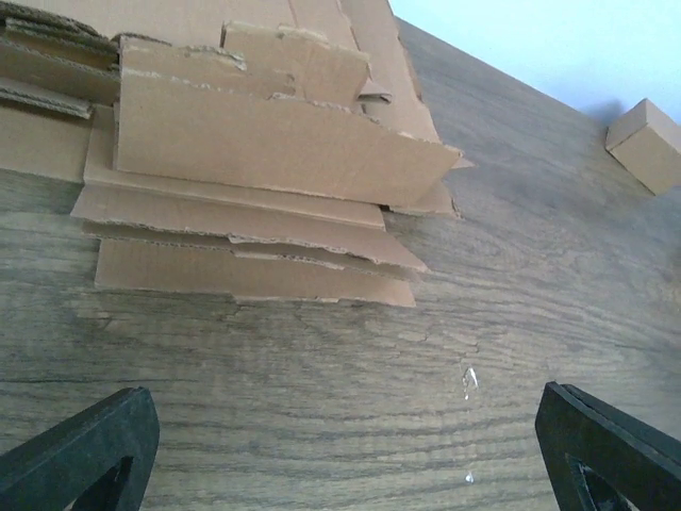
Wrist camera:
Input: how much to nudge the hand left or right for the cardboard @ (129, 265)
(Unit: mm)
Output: 100 mm to the left
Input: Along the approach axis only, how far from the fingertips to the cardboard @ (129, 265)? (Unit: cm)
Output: approximately 10.0 cm
